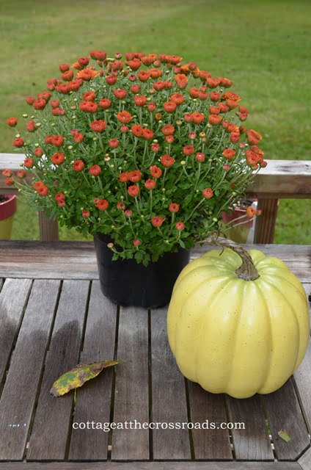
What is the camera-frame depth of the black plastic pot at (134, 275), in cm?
176.0
